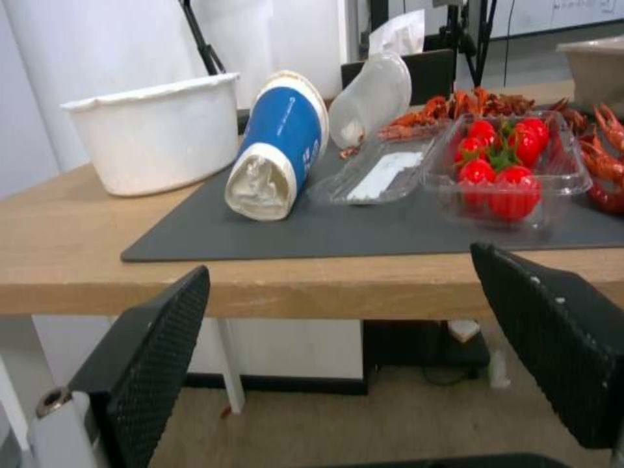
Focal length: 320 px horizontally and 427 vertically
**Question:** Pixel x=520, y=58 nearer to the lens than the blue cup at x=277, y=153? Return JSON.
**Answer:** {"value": false}

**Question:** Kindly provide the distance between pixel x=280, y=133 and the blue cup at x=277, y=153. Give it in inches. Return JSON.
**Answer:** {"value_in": 0.8}

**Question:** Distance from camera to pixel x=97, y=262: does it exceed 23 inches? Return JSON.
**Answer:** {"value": false}

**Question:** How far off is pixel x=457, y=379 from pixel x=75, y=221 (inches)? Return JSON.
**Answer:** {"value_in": 45.6}

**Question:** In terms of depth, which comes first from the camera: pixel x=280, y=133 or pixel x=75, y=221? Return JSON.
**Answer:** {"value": "pixel x=280, y=133"}

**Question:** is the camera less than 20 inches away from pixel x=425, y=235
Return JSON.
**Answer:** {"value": true}

